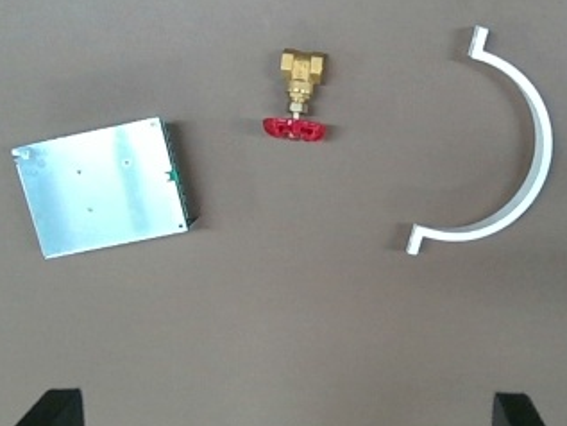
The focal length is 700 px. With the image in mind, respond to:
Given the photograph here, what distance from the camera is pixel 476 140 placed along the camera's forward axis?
584mm

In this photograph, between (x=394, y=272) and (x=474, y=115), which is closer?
(x=474, y=115)

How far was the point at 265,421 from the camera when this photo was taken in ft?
2.198

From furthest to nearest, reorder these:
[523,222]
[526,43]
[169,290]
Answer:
[169,290] > [523,222] > [526,43]

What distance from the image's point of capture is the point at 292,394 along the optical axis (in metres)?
0.660

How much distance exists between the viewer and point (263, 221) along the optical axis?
622 millimetres

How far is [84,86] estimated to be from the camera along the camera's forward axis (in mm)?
609

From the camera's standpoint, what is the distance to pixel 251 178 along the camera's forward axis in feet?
2.012

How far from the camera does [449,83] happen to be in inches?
22.63

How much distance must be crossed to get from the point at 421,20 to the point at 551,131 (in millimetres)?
147

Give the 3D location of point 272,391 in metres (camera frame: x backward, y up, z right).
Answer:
(-0.662, -0.165, -0.009)

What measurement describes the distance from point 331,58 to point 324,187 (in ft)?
0.367

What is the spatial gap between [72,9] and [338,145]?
25.6 cm

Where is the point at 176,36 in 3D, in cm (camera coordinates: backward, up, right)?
(-59.0, 15.0, -9.1)

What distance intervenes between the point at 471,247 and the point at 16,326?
0.426 meters

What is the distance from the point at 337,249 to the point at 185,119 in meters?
0.176

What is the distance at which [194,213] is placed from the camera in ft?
2.056

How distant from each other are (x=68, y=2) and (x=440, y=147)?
34.1cm

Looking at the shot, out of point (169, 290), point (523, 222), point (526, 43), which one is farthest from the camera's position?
point (169, 290)

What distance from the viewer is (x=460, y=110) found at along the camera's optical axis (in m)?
0.579

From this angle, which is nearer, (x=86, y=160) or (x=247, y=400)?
(x=86, y=160)

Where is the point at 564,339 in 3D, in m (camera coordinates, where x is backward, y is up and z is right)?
(-0.620, -0.114, 0.255)
